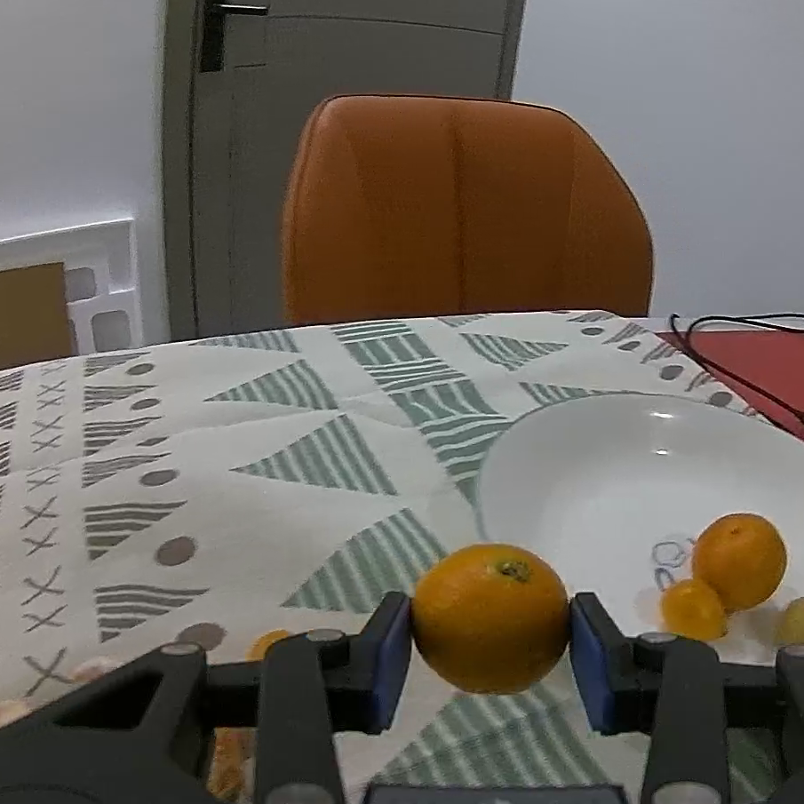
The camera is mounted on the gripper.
Operator: Would denying that the small orange at (489, 609) is to the right of the yellowish fruit at (690, 609) be a mistake?
Robot: no
Operator: If I put my fingers on the left side of the small orange at (489, 609), from the camera's view, are they between the small orange at (489, 609) and the yellowish fruit at (690, 609)?
Robot: no
